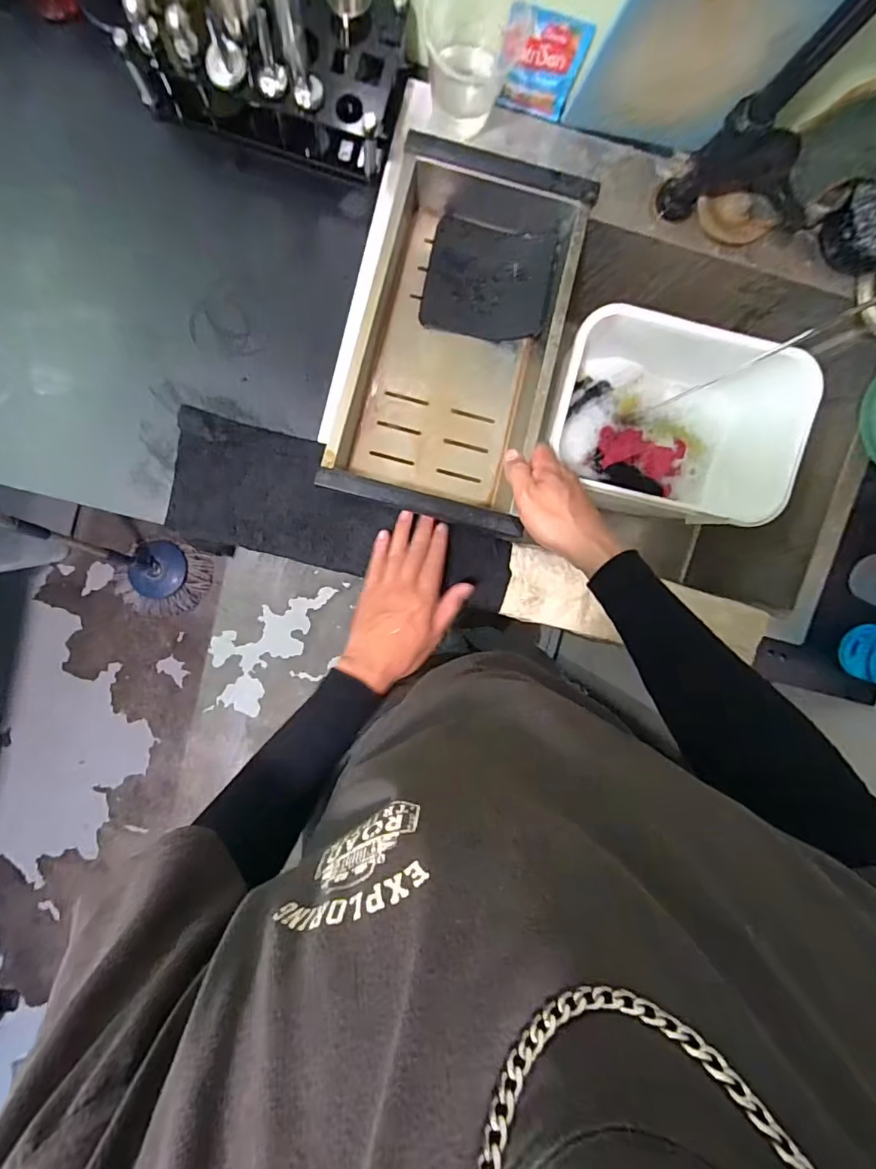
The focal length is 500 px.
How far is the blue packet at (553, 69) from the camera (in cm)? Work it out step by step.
Edge pixels: (555, 11), (524, 113)
Physical size: about 10.0 cm
Apparent size = sqrt((555 - 524)^2 + (113 - 11)^2) = 107 px
Depth = focal length * physical size / apparent size = 500 * 10.0 / 107 = 46.7 cm
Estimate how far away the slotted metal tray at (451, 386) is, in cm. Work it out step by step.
Edge pixels: (492, 151), (407, 509)
Physical size: about 37.7 cm
Apparent size = sqrt((492 - 407)^2 + (509 - 151)^2) = 368 px
Depth = focal length * physical size / apparent size = 500 * 37.7 / 368 = 51.2 cm
